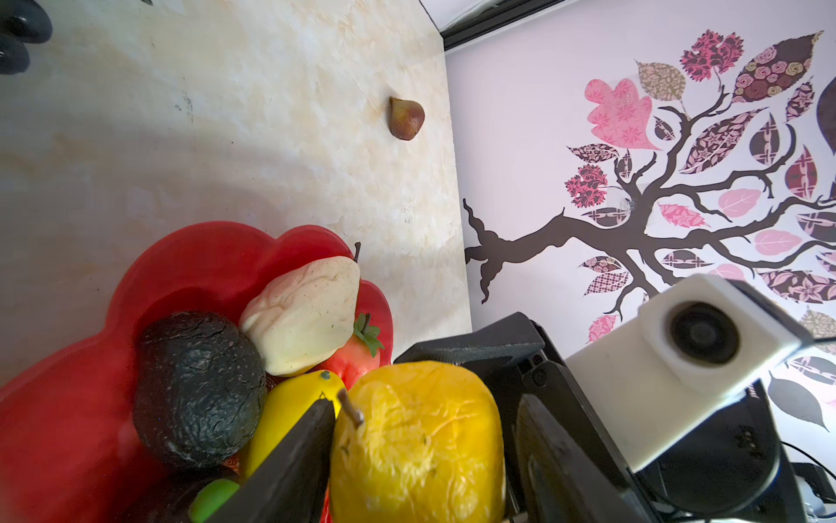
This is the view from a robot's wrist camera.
If the avocado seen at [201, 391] were pushed straight toward the brown pear, which way would it move from the camera's view, left or right?

right

Which would survive longer if the image were gradually cropped from the left: the crinkled yellow fruit seen at [419, 465] or the avocado?

the crinkled yellow fruit

Does the brown pear fail to be farther from the camera than the avocado?

no

Reading the picture as a north-up map, is the brown pear further south than the avocado?

no

